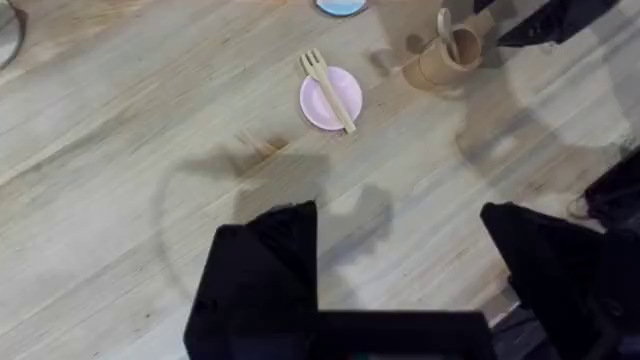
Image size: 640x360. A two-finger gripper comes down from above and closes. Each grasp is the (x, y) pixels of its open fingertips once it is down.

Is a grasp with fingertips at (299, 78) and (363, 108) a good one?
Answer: Yes

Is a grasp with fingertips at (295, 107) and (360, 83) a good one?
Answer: Yes

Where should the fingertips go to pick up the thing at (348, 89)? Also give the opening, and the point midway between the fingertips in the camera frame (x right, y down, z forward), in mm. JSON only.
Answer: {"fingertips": [[295, 90], [364, 102]], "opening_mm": 90, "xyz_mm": [17, -110, 460]}

